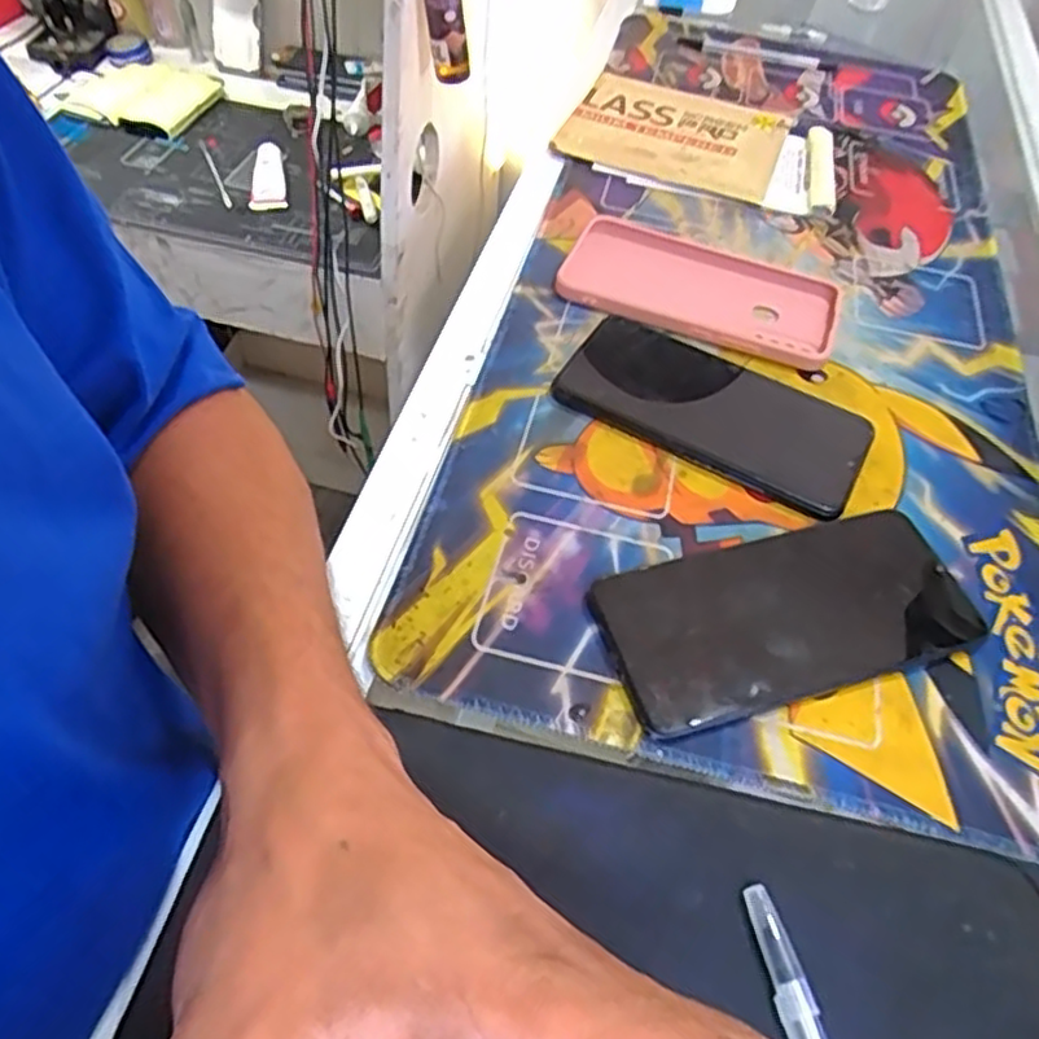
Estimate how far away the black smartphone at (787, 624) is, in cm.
34.6
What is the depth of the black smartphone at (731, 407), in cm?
42.5
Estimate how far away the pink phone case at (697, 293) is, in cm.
48.4
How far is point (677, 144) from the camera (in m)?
0.589
